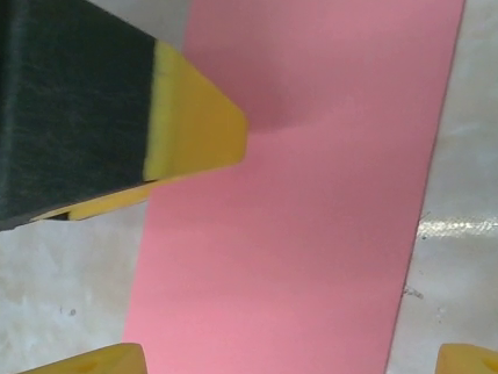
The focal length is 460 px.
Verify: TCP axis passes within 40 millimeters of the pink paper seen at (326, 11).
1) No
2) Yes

1

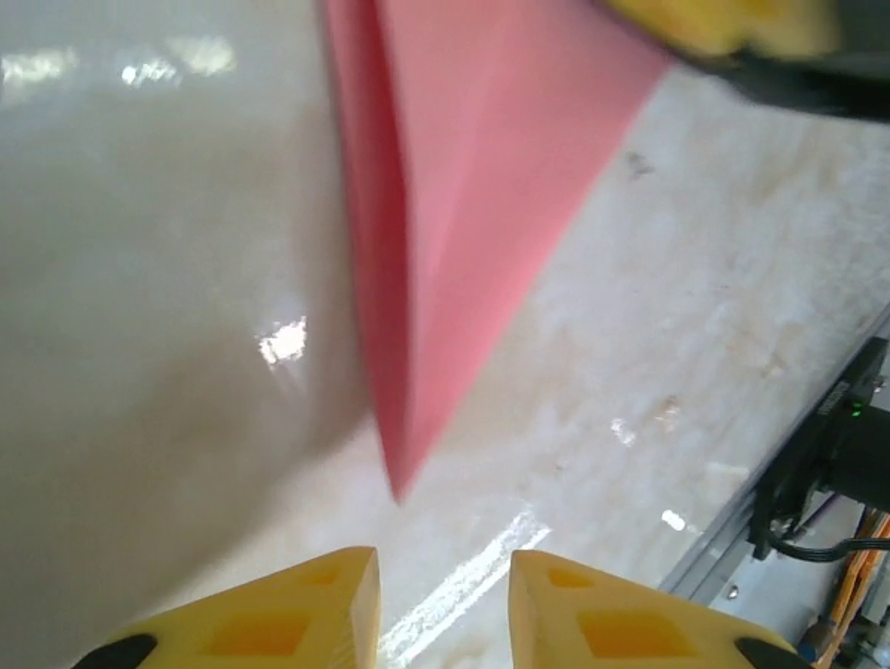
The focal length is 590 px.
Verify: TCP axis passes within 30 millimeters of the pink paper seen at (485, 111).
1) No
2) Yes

1

